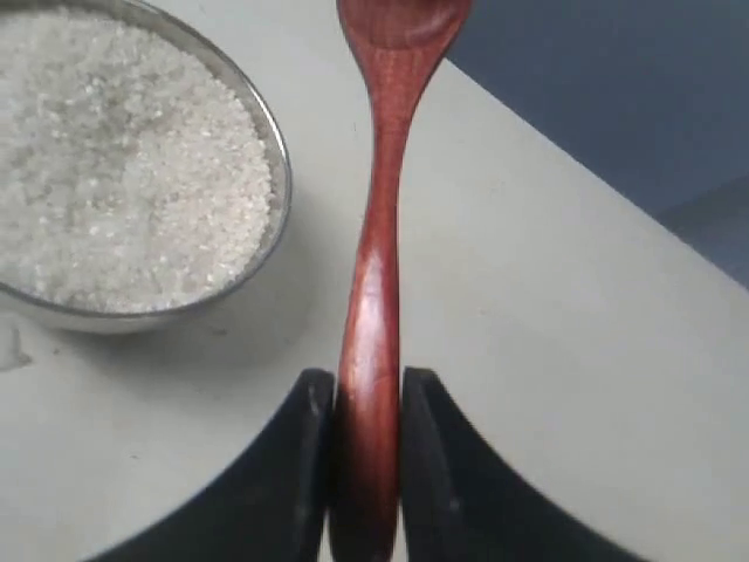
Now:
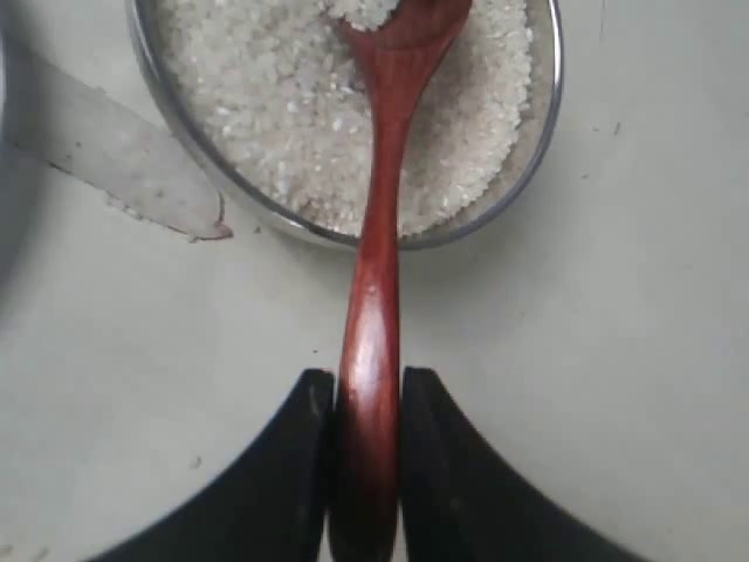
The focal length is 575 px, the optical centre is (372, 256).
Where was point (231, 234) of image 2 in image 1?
[29, 360]
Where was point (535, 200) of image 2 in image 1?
[331, 280]
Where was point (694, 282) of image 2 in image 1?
[496, 324]
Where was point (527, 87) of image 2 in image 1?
[269, 181]
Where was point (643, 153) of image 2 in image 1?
[419, 229]
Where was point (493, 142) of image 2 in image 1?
[248, 226]
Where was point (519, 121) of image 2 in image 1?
[268, 208]
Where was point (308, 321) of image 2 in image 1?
[119, 425]
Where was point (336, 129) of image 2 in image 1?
[93, 234]
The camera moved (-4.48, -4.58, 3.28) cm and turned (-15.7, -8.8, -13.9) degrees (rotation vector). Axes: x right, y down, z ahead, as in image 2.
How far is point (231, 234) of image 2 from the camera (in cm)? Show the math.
Same point in image 1: (29, 360)
Lens distortion: small
With the camera's turn undone = (29, 360) rotated by (15.7, 8.8, 13.9) degrees = (142, 131)
Disparity in y = 131 - 234 = -103 px
Pixels from centre = 131 - 256 = -125 px
Depth = (focal length * move down - pixels from centre * move ahead) / disparity = (575 * (-4.58) - (-125) * 3.28) / (-103) = (-2633.5 - (-410)) / (-103) = -2223.5 / (-103) = 21.6 cm
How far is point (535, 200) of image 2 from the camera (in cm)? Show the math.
Same point in image 1: (331, 280)
Lens distortion: small
With the camera's turn undone = (331, 280) rotated by (15.7, 8.8, 13.9) degrees = (434, 121)
Disparity in x = 434 - 535 = -101 px
Pixels from centre = 434 - 372 = 62 px
Depth = (focal length * move right - pixels from centre * move ahead) / disparity = (575 * (-4.48) - 62 * 3.28) / (-101) = (-2576 - 203.36) / (-101) = -2779.36 / (-101) = 27.5 cm
